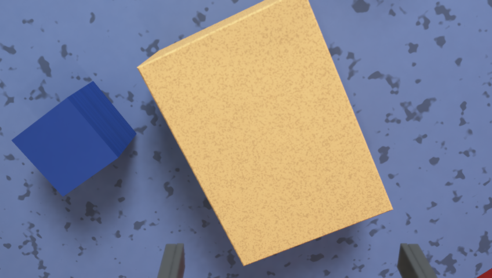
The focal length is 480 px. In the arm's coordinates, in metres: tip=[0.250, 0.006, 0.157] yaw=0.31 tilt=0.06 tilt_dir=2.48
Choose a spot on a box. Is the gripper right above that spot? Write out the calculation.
Box: pixel (267, 128)
Spot straight below the gripper: (280, 149)
Error right in the image ≈ -0.007 m
Error up in the image ≈ 0.011 m
Image right, in the arm's axes = (cos(yaw), sin(yaw)) = (cos(0.31), sin(0.31)) = (0.952, 0.305)
Image up, in the arm's axes = (-sin(yaw), cos(yaw)) = (-0.305, 0.952)
Move = error right · image right + error up · image up = -0.007 · (0.952, 0.305) + 0.011 · (-0.305, 0.952) = (-0.010, 0.008) m
Target = tip + move = (0.250, 0.006) + (-0.010, 0.008) = (0.240, 0.014) m
Distance to move = √((-0.010)² + 0.008²) = 0.013 m
Lined up (within 0.02 m)? 0.013 < 0.02, so yes
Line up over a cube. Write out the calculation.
Cube: pixel (76, 138)
Spot straight below the gripper: (280, 149)
Error right in the image ≈ -0.105 m
Error up in the image ≈ 0.000 m
Image right, in the arm's axes = (cos(yaw), sin(yaw)) = (cos(0.31), sin(0.31)) = (0.952, 0.305)
Image up, in the arm's axes = (-sin(yaw), cos(yaw)) = (-0.305, 0.952)
Move = error right · image right + error up · image up = -0.105 · (0.952, 0.305) + 0.000 · (-0.305, 0.952) = (-0.100, -0.032) m
Target = tip + move = (0.250, 0.006) + (-0.100, -0.032) = (0.150, -0.026) m
Distance to move = √((-0.100)² + (-0.032)²) = 0.105 m
Lined up before the move (within 0.02 m)? 0.105 ≥ 0.02, so no
